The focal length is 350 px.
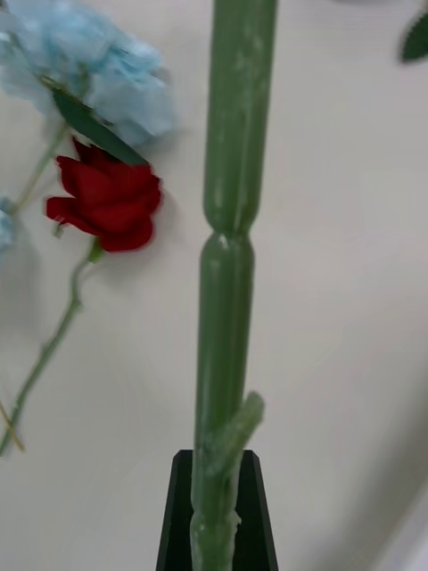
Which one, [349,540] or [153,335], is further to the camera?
[153,335]

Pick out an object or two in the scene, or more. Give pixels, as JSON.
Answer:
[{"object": "red rose stem", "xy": [226, 268]}]

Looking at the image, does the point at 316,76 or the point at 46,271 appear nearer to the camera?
the point at 316,76

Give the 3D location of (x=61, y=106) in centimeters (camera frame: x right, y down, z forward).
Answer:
(-11.1, -13.4, 25.9)

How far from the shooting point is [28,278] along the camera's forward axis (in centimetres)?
35.4

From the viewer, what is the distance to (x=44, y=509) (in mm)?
315

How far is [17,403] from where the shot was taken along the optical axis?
0.340 m

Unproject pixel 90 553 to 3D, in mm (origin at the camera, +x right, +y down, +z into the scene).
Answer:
(-101, 226, 294)

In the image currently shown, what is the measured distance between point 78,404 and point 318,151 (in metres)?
0.295

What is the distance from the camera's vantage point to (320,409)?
0.244 m

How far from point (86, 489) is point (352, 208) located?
31.8 centimetres

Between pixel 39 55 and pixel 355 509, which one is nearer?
pixel 355 509

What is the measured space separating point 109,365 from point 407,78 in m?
0.323

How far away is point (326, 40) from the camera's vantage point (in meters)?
0.273

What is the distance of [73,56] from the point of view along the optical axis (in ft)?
0.903

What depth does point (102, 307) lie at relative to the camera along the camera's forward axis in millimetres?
318

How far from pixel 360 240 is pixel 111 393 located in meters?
0.237

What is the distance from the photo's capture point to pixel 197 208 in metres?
0.296
